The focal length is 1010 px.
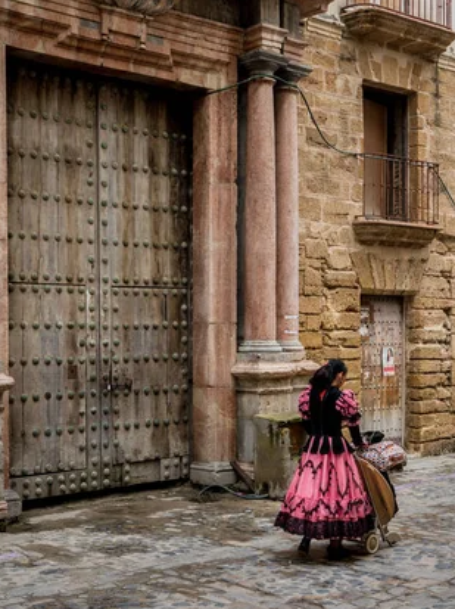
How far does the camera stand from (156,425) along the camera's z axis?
9.57m

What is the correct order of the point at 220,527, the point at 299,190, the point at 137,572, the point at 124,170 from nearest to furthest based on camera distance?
the point at 137,572
the point at 220,527
the point at 124,170
the point at 299,190

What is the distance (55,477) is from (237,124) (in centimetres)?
381

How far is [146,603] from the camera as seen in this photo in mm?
5616

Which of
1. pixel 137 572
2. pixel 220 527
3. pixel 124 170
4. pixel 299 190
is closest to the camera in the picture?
pixel 137 572

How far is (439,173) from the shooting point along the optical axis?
1279 cm

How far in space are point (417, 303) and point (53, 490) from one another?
5747mm

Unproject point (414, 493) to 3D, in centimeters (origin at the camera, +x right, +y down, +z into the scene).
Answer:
(180, 181, 980)

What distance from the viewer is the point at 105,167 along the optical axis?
9.16 meters

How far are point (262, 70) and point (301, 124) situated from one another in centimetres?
144

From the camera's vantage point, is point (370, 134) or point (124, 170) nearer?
point (124, 170)

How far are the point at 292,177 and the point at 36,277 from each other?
284 cm

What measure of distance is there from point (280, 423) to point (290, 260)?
1.75 meters

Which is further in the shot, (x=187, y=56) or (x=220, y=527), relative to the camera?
(x=187, y=56)

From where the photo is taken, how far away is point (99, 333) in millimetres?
9100

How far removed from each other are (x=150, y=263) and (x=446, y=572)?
427 centimetres

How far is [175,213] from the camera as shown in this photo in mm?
9781

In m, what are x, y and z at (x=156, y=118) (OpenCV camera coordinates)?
(-0.68, -1.78, 9.67)

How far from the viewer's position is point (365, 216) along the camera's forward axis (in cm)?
1193

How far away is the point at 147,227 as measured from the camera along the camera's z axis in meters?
9.53

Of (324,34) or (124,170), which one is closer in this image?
(124,170)

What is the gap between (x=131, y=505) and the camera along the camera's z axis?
8.79 m

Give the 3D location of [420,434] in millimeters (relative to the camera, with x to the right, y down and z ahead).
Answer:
(2383, 1600, 12600)
